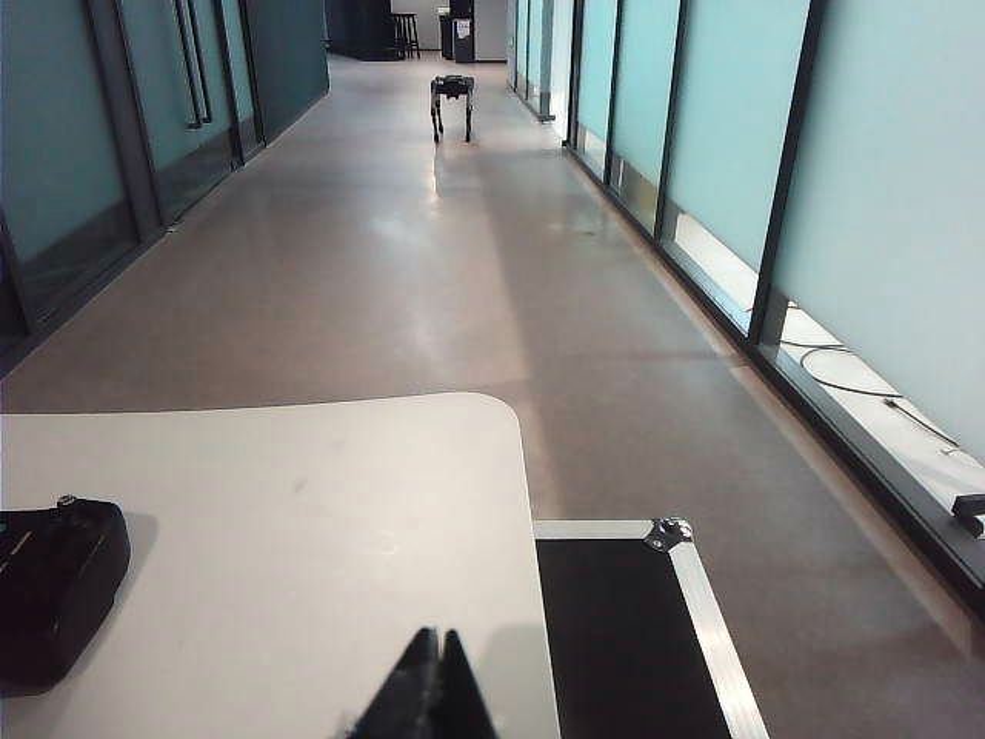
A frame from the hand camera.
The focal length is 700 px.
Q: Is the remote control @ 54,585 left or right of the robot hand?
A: Left, I think.
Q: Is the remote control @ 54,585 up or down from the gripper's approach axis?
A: It's down in the gripper's frame.
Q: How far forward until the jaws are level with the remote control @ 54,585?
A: 7 in from the fingertips.
